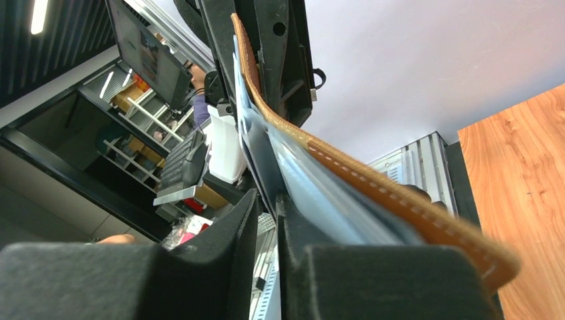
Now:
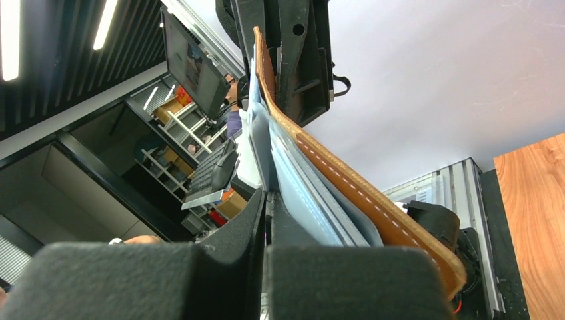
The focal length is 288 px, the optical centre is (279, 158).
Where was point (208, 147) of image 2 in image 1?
[175, 132]
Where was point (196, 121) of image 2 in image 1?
[160, 106]
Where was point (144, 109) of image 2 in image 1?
[101, 97]
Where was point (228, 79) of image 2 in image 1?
[188, 65]
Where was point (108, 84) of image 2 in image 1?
[55, 72]
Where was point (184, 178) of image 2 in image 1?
[154, 166]
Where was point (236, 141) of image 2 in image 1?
[204, 131]
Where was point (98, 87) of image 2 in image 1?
[45, 76]
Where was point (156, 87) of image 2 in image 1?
[112, 72]
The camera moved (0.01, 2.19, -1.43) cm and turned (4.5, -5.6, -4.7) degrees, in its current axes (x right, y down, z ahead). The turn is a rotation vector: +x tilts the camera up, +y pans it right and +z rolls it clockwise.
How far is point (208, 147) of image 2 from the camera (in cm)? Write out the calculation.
Same point in image 1: (175, 132)
Lens distortion: small
Without the rotation = (175, 132) rotated by (-4.5, 5.6, 4.7) degrees = (208, 148)
Parallax in y = 148 - 147 = 1 px, too small to triangulate
Estimated depth ≈ 440.9 cm
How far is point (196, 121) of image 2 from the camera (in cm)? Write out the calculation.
Same point in image 1: (160, 106)
Lens distortion: small
Without the rotation = (160, 106) rotated by (-4.5, 5.6, 4.7) degrees = (196, 122)
Parallax in y = 122 - 121 = 1 px, too small to triangulate
Estimated depth ≈ 448.0 cm
